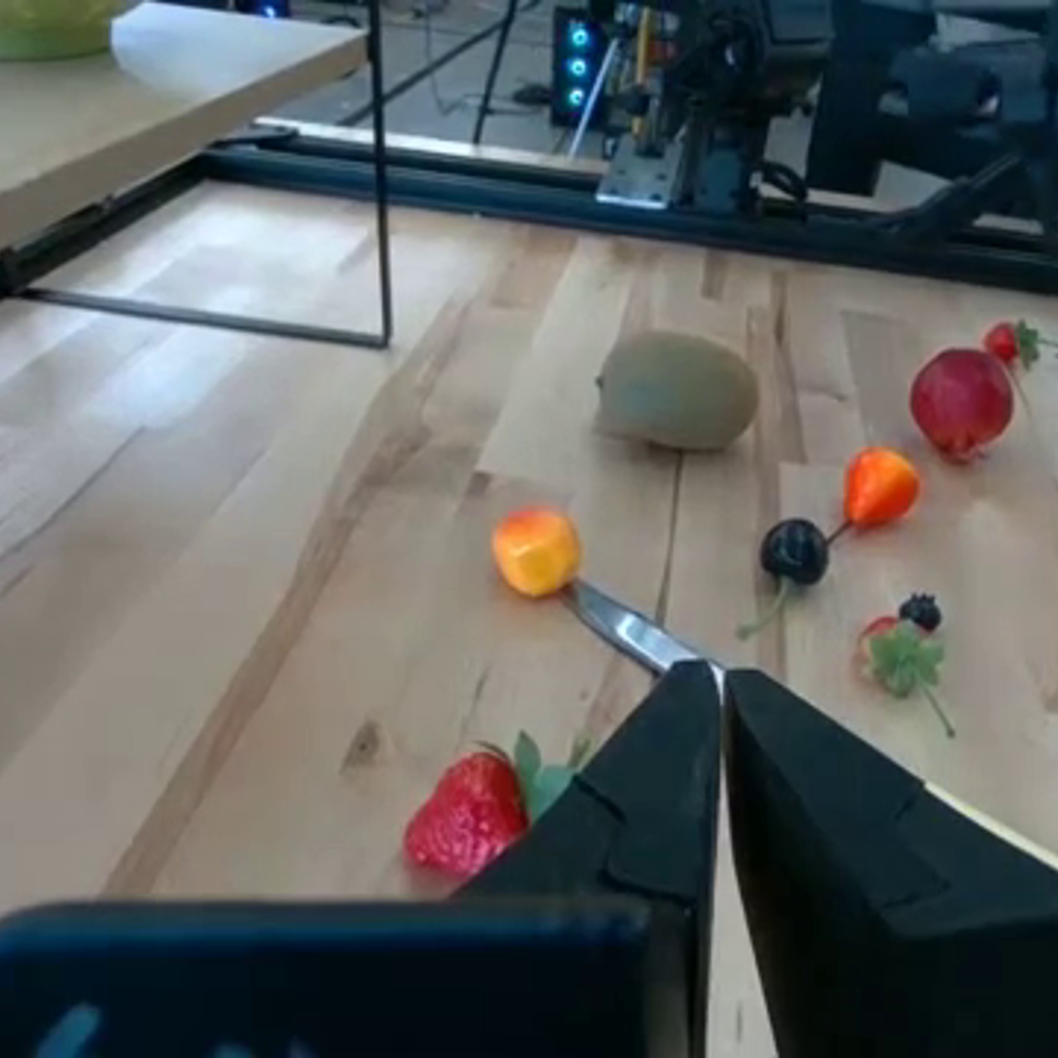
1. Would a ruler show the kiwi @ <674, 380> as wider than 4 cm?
Yep.
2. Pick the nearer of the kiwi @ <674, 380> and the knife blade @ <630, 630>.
knife blade
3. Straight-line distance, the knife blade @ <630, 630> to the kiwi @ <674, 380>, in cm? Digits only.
13.4
